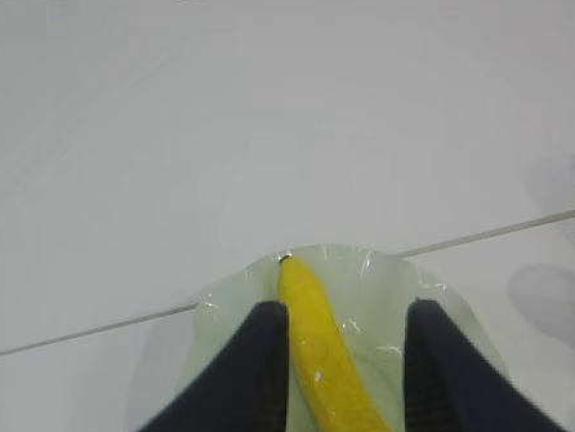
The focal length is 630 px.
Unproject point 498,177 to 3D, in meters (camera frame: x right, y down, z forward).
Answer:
(0.233, -0.042, 0.684)

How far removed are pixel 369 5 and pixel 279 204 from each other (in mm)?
513

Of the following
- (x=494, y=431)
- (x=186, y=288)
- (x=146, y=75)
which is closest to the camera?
(x=494, y=431)

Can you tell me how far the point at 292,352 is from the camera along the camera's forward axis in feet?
1.53

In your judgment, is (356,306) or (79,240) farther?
(79,240)

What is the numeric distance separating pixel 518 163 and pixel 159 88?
43.1 centimetres

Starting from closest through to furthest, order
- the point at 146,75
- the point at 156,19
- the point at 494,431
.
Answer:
the point at 494,431 → the point at 146,75 → the point at 156,19

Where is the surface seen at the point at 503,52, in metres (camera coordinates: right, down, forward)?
(0.320, -0.243, 0.911)

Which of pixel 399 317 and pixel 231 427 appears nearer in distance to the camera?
pixel 231 427

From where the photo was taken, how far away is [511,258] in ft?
1.94

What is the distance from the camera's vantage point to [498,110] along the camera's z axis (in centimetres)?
78.8

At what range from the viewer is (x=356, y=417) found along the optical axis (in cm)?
41.4

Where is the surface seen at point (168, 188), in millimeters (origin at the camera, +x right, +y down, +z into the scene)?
(-116, -27, 631)

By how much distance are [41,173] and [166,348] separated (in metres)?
0.25

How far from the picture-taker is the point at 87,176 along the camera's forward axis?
25.07 inches

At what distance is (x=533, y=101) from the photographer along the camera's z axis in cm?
81.1

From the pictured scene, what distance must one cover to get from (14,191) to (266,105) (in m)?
0.29

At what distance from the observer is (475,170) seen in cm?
68.8

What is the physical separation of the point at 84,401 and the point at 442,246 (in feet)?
1.09

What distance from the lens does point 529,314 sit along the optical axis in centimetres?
54.1

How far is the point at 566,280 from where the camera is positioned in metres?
0.57

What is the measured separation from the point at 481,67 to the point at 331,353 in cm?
57.2
